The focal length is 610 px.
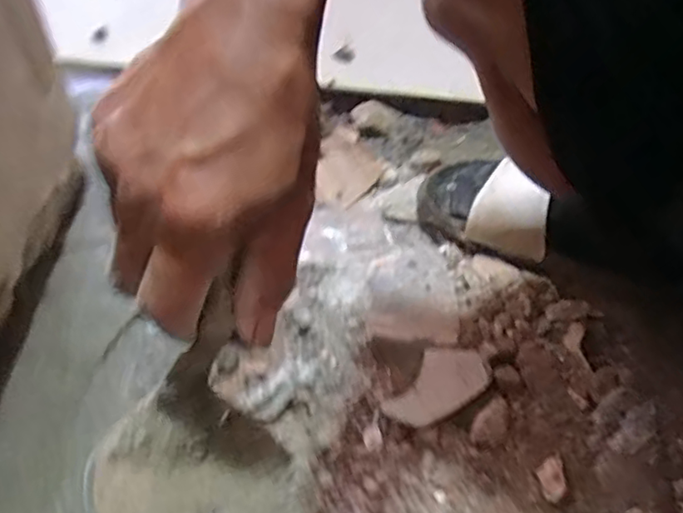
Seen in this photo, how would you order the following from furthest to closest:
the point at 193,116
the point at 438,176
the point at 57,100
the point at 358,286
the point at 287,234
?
the point at 438,176 → the point at 358,286 → the point at 57,100 → the point at 287,234 → the point at 193,116

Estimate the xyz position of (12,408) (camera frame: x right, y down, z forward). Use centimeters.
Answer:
(-25.4, 11.7, 47.1)

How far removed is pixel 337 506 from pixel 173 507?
0.291 meters

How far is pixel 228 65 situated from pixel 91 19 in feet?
3.530

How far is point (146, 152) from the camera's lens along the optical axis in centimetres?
20.6

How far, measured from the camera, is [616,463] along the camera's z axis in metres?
0.504

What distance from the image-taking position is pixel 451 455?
0.512 m

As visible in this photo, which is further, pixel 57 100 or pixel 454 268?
pixel 454 268

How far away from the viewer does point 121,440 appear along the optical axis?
226mm

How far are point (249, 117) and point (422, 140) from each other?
1.701 ft

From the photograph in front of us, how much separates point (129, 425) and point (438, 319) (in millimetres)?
379

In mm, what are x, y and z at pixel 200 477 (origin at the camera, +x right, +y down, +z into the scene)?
(-55, 86, 239)

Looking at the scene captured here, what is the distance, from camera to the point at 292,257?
234 millimetres

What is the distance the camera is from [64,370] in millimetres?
493

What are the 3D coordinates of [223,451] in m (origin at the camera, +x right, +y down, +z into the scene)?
(-0.049, 0.080, 0.252)

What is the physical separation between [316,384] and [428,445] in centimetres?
10.9

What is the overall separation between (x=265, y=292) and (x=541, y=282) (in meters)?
0.448

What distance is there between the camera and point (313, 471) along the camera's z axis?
502 mm

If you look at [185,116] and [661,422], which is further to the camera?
[661,422]

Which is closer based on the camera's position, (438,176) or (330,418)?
(330,418)

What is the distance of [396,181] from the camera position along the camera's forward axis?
0.678 m

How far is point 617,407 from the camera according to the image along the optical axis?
20.80 inches

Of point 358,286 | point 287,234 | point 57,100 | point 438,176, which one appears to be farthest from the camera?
point 438,176
